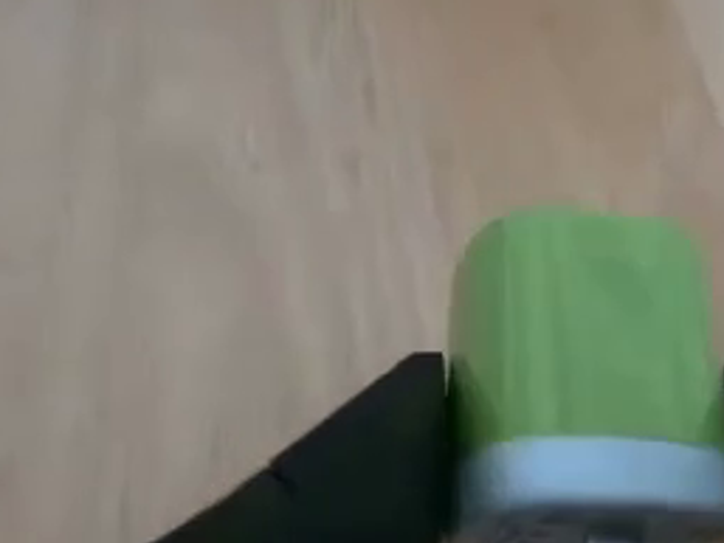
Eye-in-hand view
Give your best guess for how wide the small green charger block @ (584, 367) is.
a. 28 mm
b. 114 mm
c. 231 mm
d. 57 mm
a.
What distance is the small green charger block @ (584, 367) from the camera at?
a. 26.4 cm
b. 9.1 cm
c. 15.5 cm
b.
